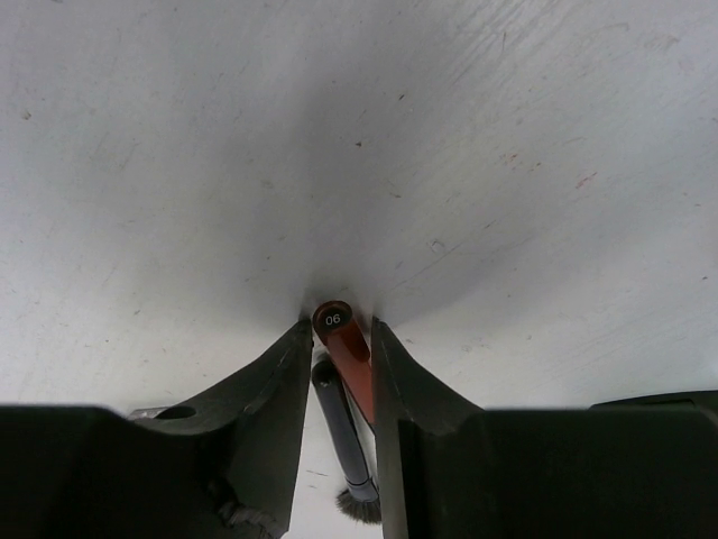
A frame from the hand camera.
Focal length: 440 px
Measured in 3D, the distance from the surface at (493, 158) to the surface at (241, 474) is 0.083 m.
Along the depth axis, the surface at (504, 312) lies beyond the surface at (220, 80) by 0.064 m.
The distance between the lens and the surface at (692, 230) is 0.123 m.
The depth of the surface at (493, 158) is 0.101 m.
